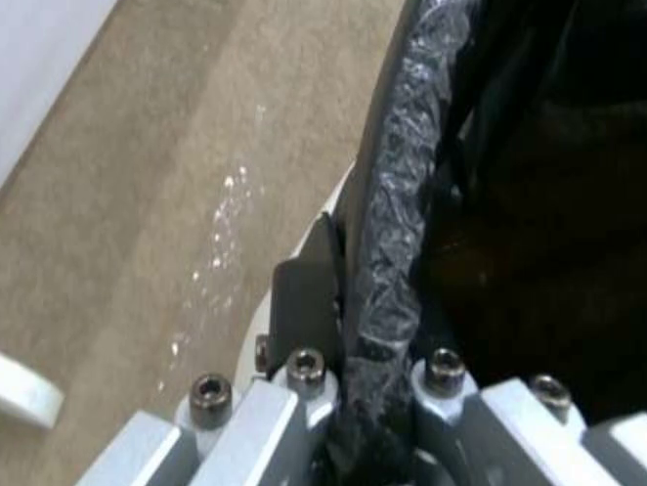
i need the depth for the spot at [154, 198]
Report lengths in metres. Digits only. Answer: 0.52
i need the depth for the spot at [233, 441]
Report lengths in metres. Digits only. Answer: 0.08
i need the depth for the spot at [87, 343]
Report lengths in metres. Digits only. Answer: 0.45
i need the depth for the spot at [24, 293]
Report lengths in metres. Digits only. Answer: 0.45
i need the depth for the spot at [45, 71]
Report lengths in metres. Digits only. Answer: 0.49
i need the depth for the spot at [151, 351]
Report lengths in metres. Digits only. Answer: 0.46
